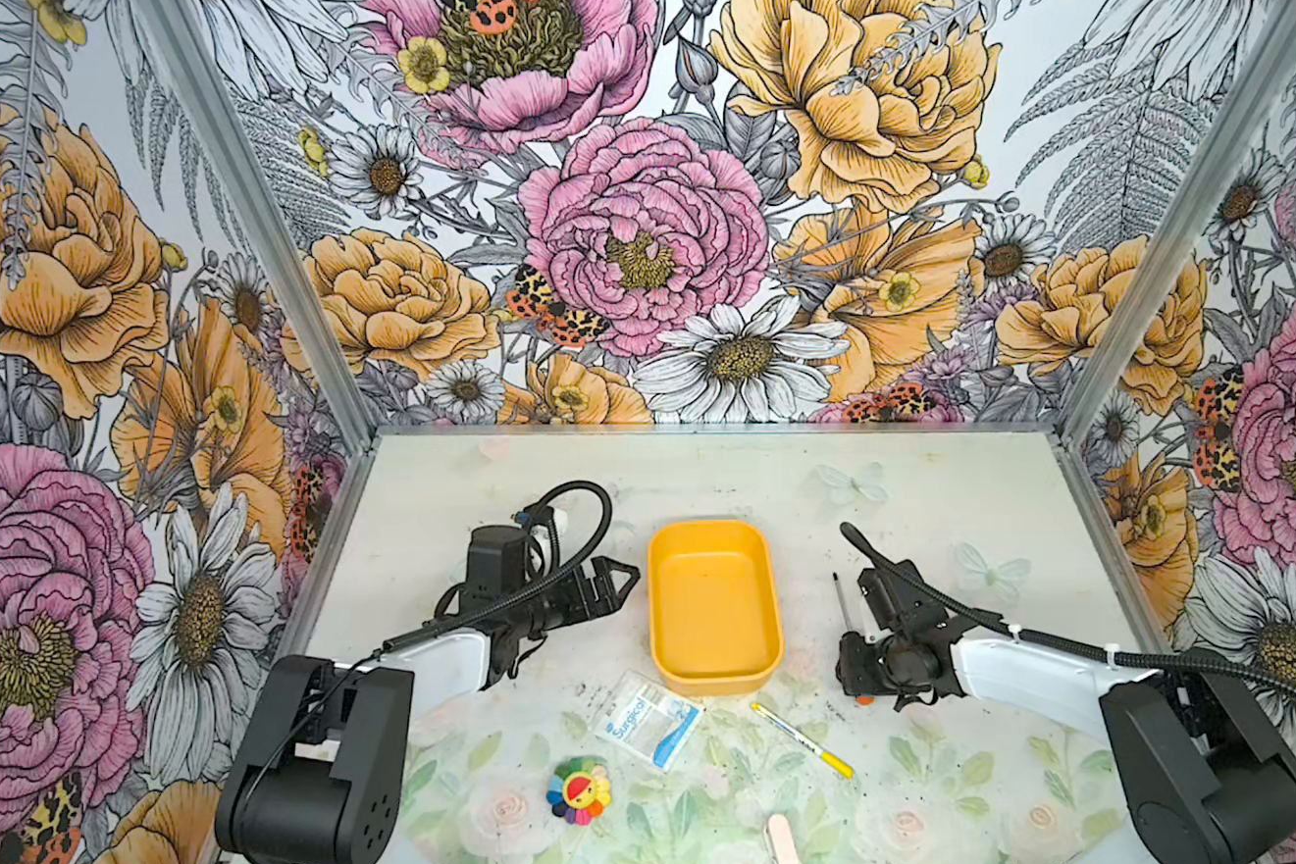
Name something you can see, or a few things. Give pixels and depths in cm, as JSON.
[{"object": "colourful round toy", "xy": [580, 789], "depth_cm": 84.9}, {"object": "pink eraser block", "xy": [788, 860], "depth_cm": 79.1}]
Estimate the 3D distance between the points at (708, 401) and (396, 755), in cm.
84.9
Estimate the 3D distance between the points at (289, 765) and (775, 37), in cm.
85.2
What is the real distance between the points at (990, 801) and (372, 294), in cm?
105.6
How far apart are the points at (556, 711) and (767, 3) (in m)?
0.850
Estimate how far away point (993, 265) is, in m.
1.047
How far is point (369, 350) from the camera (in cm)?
116.0
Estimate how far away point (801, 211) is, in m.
0.990
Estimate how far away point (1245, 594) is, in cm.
90.0
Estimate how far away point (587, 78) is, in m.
0.865
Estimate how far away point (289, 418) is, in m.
1.069
